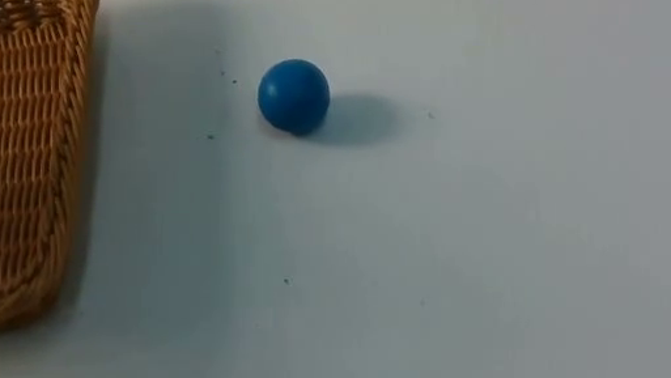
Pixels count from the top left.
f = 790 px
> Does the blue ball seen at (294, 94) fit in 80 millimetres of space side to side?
yes
